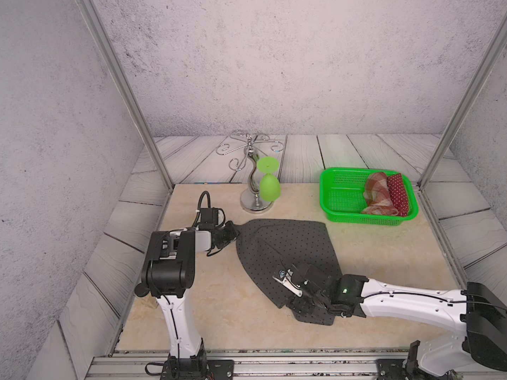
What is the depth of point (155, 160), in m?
1.132
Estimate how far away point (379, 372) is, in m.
0.742
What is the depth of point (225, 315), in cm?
85.9
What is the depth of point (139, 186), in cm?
102.7
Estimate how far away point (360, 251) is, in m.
1.009
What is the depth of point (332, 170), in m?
1.172
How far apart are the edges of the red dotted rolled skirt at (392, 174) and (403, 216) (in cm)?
20.8
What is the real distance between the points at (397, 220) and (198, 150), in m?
0.861
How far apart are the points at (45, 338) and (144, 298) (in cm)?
23.5
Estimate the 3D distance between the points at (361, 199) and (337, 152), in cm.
23.1
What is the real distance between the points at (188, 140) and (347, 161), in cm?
68.1
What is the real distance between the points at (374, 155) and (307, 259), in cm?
55.0
